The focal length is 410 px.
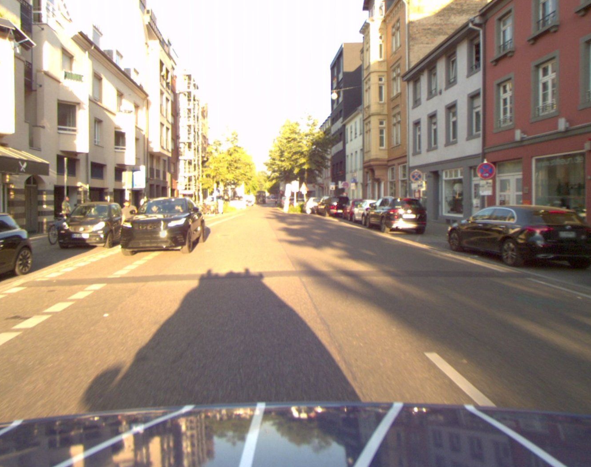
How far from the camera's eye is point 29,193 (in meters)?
18.7

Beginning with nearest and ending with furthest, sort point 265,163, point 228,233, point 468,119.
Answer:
point 228,233 < point 468,119 < point 265,163

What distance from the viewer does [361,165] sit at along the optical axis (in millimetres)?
41421

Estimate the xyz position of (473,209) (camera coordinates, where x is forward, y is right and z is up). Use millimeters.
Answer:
(20357, 8458, 1247)

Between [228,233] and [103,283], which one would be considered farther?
[228,233]

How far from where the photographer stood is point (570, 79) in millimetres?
13670

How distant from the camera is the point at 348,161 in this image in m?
47.8

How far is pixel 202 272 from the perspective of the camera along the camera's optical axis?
9145 millimetres

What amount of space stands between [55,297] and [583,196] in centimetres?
1619

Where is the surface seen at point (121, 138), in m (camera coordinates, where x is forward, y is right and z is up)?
(28.20, -12.87, 6.97)

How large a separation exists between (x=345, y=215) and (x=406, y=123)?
762 centimetres

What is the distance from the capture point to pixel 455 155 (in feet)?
70.8

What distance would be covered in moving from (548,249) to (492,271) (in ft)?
3.91

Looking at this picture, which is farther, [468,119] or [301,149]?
[301,149]

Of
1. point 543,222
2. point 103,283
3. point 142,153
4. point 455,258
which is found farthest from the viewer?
point 142,153

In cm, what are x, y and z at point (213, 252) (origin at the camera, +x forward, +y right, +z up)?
(1231, -257, -57)

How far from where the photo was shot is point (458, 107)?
21017 millimetres

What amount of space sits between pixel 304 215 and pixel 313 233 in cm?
1463

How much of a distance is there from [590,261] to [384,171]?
79.6ft

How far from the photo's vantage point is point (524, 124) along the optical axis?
16.1 m

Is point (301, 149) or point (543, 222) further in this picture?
point (301, 149)

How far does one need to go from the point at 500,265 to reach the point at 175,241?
27.4 ft

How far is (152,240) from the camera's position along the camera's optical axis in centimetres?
1059
